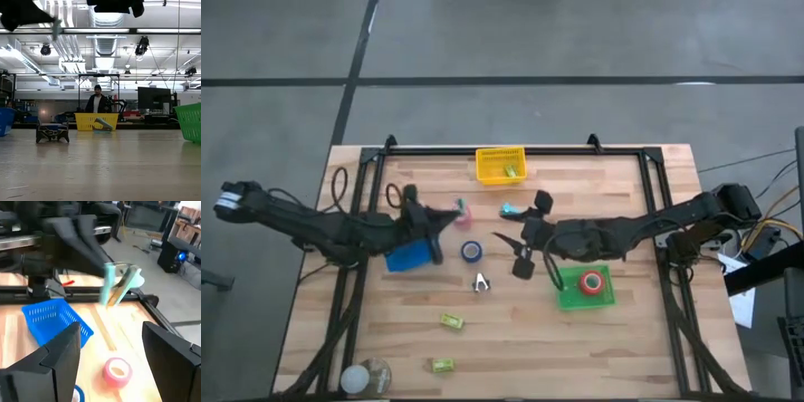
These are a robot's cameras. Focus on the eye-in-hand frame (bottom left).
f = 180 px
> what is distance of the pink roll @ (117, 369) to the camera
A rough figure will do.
~16 inches
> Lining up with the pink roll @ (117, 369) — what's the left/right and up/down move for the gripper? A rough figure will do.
Right: 1 inch; down: 9 inches
